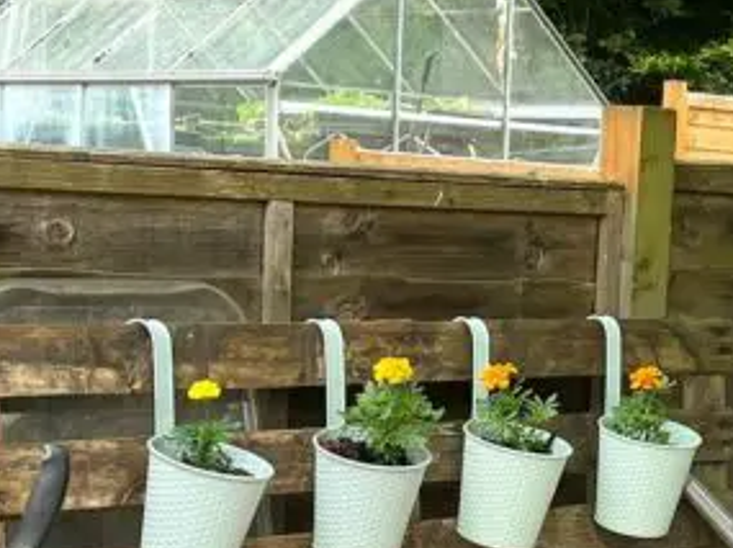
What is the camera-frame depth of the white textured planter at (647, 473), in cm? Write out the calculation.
Edges: (667, 423), (666, 535)
Actual span across the line of sight: about 17.9 cm
Apparent span = sqrt((667 - 666)^2 + (535 - 423)^2) = 112 px
Focal length: about 2260 px
Depth = focal length * actual span / apparent span = 2260 * 17.9 / 112 = 361.2 cm
